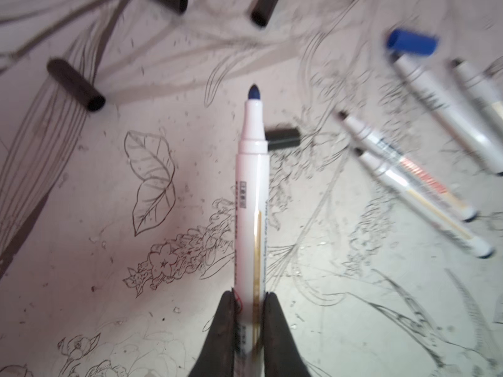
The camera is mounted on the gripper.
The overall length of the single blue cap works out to 3.9 centimeters.
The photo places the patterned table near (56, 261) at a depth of 13.7 centimeters.
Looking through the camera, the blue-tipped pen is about 7.9 centimeters away.
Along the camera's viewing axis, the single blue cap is 16.3 centimeters out.
